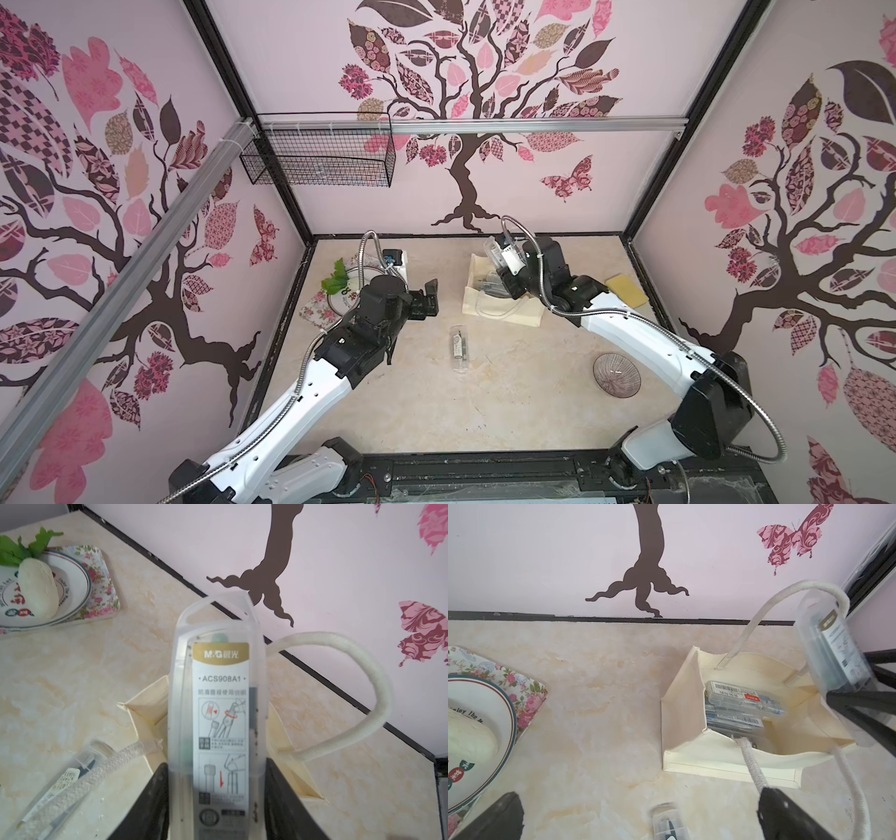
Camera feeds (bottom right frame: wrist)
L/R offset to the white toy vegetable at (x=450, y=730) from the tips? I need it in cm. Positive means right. -23.6
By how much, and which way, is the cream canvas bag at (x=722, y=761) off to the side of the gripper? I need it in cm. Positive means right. 12.7
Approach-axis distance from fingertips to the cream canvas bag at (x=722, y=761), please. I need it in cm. 21.1
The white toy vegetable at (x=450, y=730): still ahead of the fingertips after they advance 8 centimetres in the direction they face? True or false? True.
